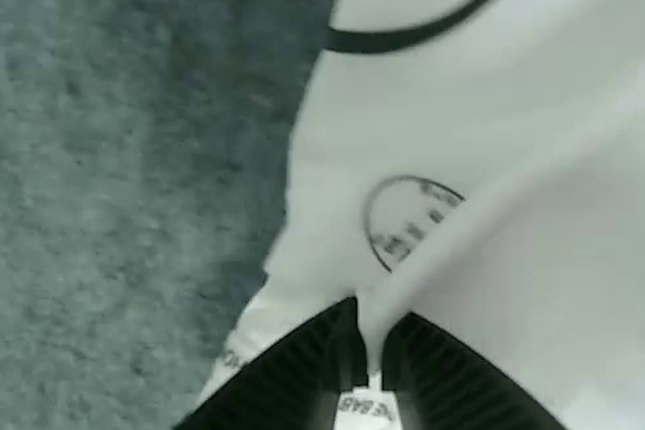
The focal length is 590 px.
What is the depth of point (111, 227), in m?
0.158
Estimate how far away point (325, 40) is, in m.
0.137
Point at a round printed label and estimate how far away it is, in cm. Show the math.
Location: (408, 220)
Edge pixels: (368, 244), (432, 180)
Size in pixels = sqrt((432 - 368)^2 + (244 - 180)^2) = 91 px
Physical size: about 2.3 cm
Depth = focal length * physical size / size in pixels = 590 * 2.3 / 91 = 14.9 cm
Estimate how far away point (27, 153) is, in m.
0.154
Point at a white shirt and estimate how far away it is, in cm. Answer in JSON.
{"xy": [615, 160], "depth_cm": 14.0}
